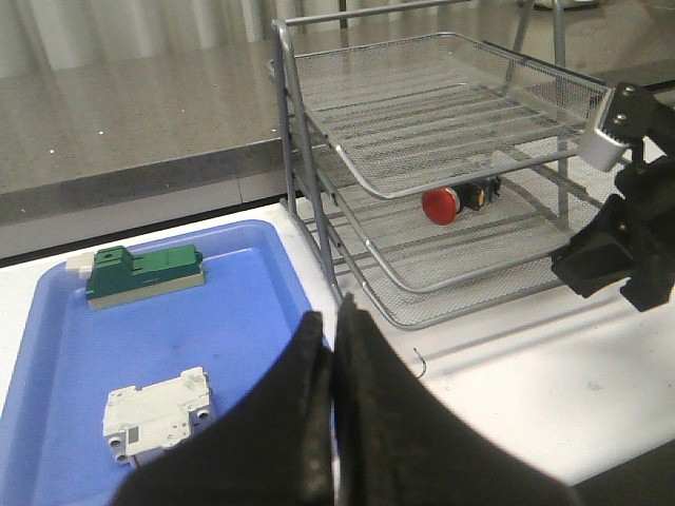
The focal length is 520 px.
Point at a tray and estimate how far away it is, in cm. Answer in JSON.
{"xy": [429, 111], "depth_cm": 55.2}
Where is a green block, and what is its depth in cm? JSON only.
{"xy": [122, 278], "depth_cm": 54.3}
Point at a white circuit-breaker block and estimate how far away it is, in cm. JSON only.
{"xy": [146, 421], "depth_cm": 38.1}
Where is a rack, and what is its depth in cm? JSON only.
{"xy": [394, 120], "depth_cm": 53.7}
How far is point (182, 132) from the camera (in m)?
0.728
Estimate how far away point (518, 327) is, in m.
0.484
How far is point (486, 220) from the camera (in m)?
0.602
